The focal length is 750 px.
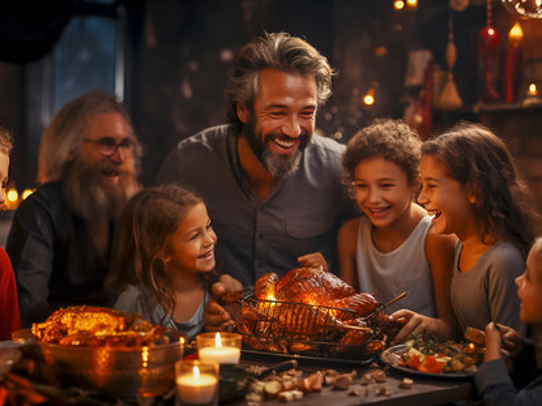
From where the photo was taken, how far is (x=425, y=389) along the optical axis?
2.21 metres

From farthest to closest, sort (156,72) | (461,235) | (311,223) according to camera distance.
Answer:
(156,72), (311,223), (461,235)

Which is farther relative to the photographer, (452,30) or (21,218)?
(452,30)

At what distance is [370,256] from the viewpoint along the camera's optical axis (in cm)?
343

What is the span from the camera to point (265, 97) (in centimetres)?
365

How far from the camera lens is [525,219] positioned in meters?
3.03

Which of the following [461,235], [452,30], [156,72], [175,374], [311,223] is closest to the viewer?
[175,374]

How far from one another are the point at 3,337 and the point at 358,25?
4.80 meters

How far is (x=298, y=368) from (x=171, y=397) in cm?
54

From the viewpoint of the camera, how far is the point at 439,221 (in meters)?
2.98

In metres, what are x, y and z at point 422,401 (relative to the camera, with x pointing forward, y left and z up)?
(2.19, -0.45, -0.58)

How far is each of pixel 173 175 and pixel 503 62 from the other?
274 centimetres

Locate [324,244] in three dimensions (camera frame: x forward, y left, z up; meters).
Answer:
(3.93, -0.28, -0.22)

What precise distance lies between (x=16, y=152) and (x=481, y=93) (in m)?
4.80

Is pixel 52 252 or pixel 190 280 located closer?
pixel 190 280

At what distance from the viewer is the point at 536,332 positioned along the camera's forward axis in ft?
7.96

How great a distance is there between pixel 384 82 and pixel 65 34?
12.1 feet

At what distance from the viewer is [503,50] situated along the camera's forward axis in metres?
5.41

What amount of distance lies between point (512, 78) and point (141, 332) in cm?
399

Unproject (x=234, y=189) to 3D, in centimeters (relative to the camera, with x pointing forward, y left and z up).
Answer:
(393, 19, 7)

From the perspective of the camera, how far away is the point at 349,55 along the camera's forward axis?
22.2ft

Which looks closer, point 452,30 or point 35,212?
point 35,212

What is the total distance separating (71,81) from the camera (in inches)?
325
